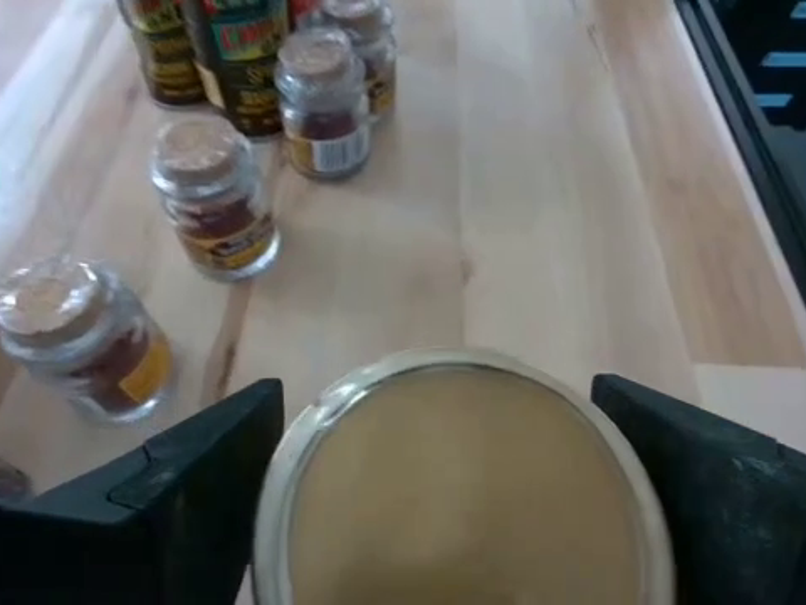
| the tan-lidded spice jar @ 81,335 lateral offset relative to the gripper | 10.0 cm left |
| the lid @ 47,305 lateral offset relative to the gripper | 10.9 cm left |
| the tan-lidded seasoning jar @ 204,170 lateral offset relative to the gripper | 7.4 cm left |
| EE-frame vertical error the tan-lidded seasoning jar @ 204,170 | 3.5 cm up |
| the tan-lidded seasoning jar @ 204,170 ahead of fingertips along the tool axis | 10.1 cm |
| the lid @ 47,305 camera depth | 16.0 cm |
